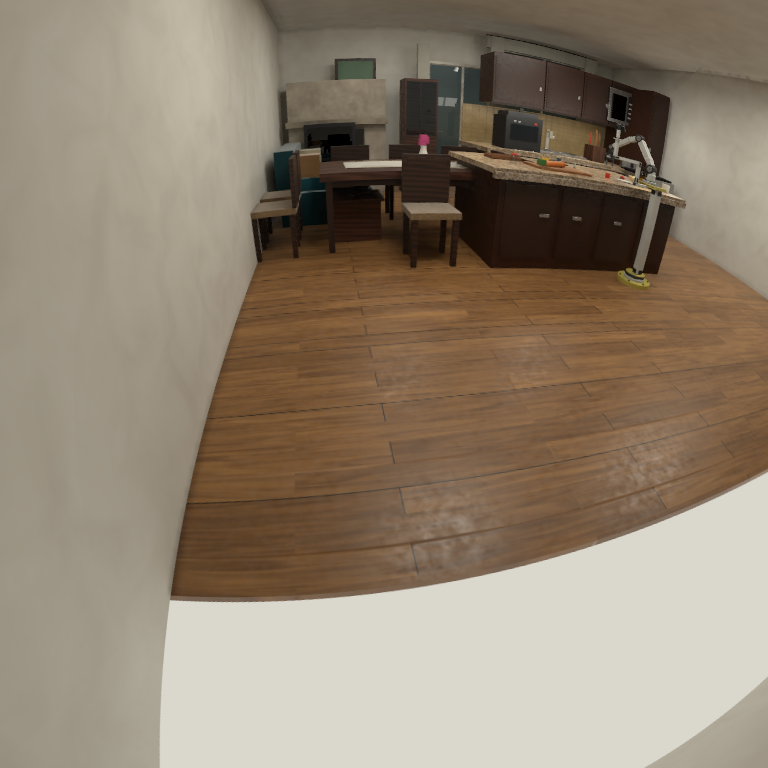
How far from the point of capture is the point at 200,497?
148.9 centimetres

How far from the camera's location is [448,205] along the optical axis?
10.768 ft

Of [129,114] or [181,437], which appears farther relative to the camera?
[181,437]

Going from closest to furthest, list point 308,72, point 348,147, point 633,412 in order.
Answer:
point 633,412, point 348,147, point 308,72

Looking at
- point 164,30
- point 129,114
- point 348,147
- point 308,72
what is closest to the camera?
point 129,114

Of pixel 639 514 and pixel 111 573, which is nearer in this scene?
pixel 111 573

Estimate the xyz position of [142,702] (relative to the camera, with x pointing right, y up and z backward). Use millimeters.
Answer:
(-707, -932, -732)

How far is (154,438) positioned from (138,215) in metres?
0.822

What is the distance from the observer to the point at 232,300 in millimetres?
2559

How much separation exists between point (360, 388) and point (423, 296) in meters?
1.158

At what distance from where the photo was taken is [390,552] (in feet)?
4.358

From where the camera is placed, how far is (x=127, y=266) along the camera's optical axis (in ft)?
3.625

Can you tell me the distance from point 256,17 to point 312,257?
9.818ft

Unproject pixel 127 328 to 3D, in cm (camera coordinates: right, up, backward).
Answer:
(-85.2, 18.4, -111.3)

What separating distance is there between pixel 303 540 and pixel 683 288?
14.480 feet

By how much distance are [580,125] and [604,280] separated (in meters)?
4.673

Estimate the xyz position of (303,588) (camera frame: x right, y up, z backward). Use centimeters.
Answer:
(-27.5, -70.0, -121.0)

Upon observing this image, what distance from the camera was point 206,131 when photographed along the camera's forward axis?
1849 mm

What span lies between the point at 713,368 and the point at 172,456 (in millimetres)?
3409

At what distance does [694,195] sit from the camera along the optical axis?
4.444 metres

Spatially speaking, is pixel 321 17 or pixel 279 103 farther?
pixel 279 103

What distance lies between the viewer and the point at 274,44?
4.258m

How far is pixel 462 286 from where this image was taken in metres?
3.047
